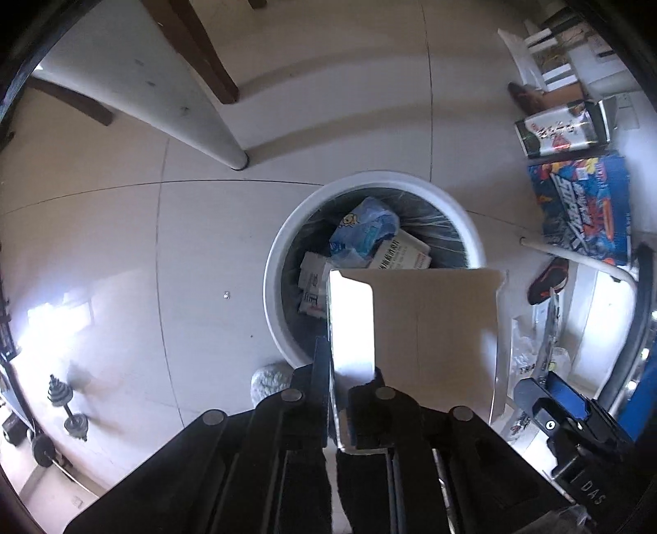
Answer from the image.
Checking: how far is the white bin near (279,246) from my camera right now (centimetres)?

23.1 centimetres

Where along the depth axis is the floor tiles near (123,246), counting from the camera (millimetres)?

455 millimetres

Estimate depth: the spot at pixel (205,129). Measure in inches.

9.1 inches

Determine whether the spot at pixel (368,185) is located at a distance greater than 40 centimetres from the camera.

no

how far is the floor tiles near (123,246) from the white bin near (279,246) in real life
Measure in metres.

0.510 metres

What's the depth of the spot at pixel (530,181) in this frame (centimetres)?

50.8 centimetres

